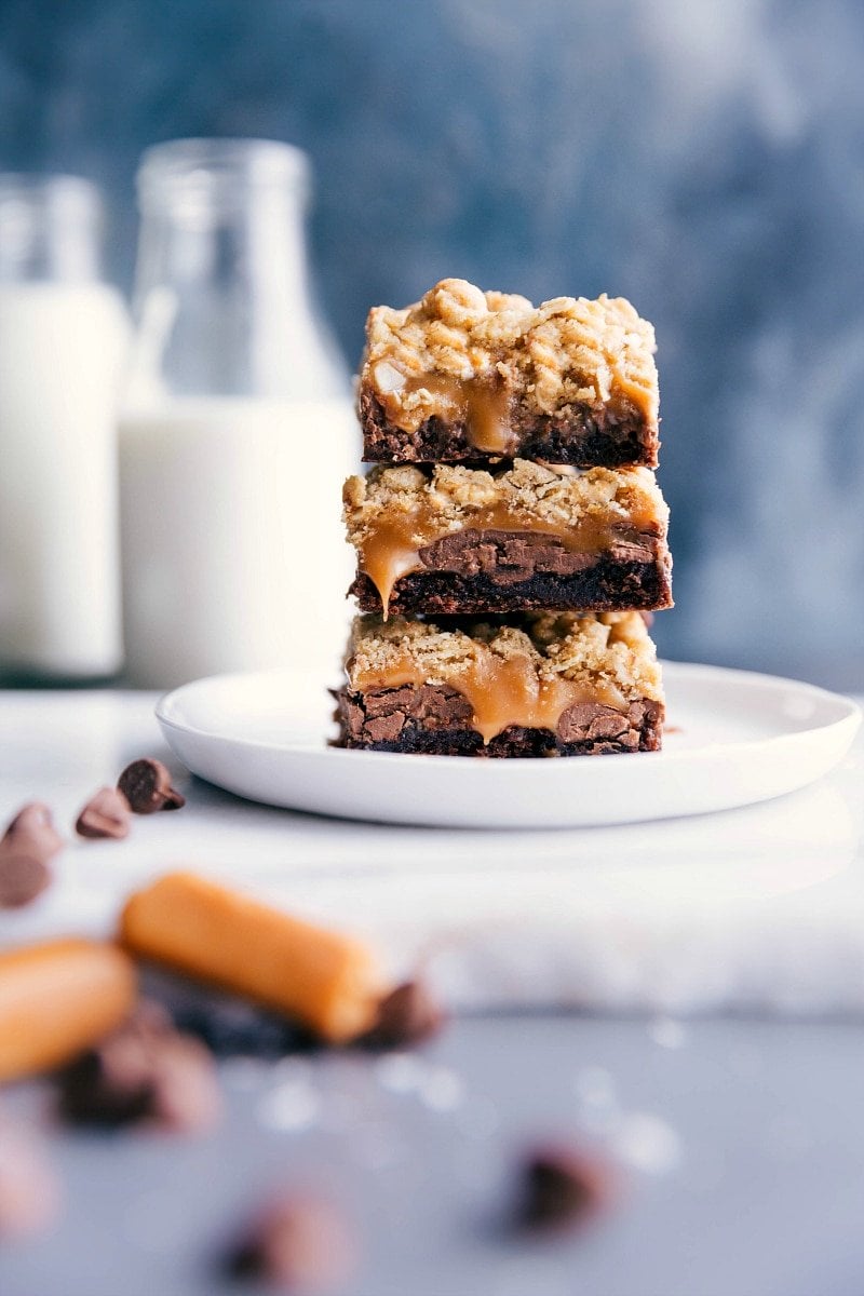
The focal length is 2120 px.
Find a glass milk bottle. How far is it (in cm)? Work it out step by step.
Location: (229, 423)
Endpoints: (226, 140), (238, 669)
Apparent span = √((238 - 226)² + (669 - 140)²) = 529 px
Physical span ≈ 13.2 cm
Distance = focal length × physical span / apparent span = 2120 × 13.2 / 529 = 52.9 cm
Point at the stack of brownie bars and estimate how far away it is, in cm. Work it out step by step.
Location: (508, 527)
Endpoints: (500, 753), (512, 298)
Apparent span = √((512 - 500)² + (753 - 298)²) = 455 px
Physical span ≈ 8.5 cm
Distance = focal length × physical span / apparent span = 2120 × 8.5 / 455 = 39.6 cm
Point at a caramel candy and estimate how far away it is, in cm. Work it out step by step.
Location: (255, 954)
Endpoints: (129, 902), (377, 1006)
Apparent span = √((377 - 129)² + (1006 - 902)²) = 269 px
Physical span ≈ 3.8 cm
Distance = focal length × physical span / apparent span = 2120 × 3.8 / 269 = 29.9 cm
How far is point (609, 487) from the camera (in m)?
0.394
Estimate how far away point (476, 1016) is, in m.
0.313
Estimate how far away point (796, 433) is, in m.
0.603
